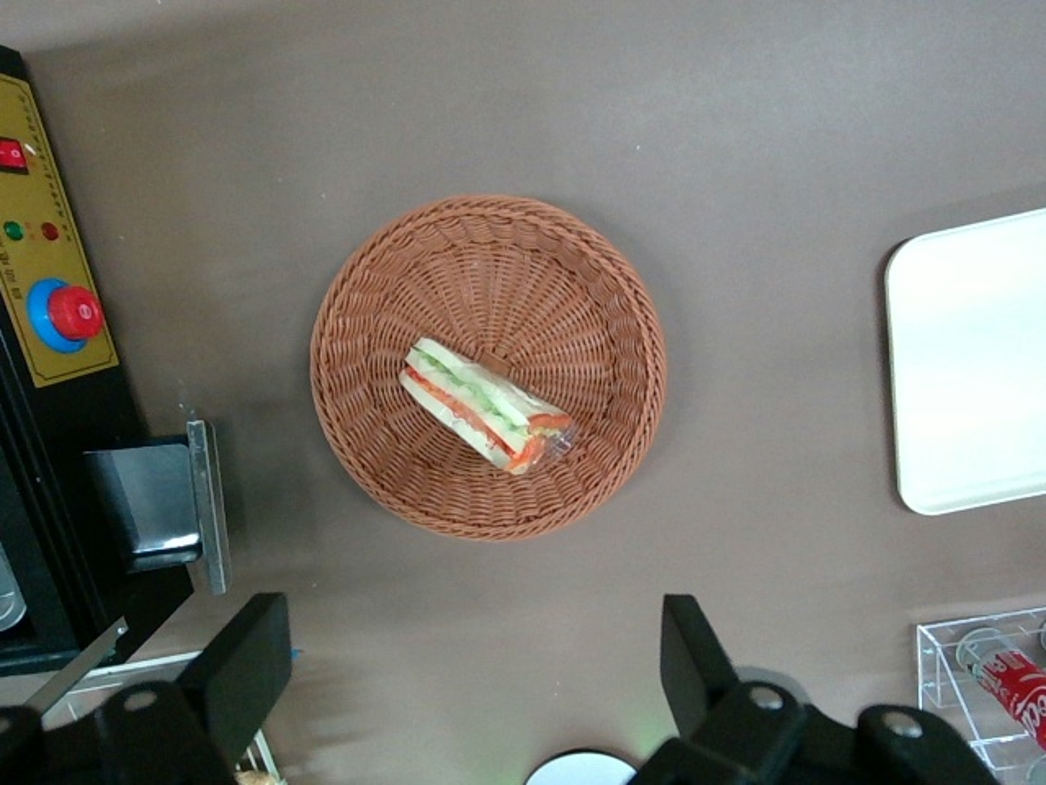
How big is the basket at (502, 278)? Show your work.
True span ≈ 29.0 cm
Edges: (311, 367), (664, 367)
Span in the image = 664 - 311 = 353 px
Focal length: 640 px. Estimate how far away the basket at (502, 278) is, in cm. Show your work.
Depth = focal length × true span / span in the image = 640 × 29.0 / 353 = 52.6 cm
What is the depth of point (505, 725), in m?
0.688
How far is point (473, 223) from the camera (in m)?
0.503
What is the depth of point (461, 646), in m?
0.660
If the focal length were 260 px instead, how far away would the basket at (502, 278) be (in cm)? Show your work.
Depth = focal length × true span / span in the image = 260 × 29.0 / 353 = 21.4 cm
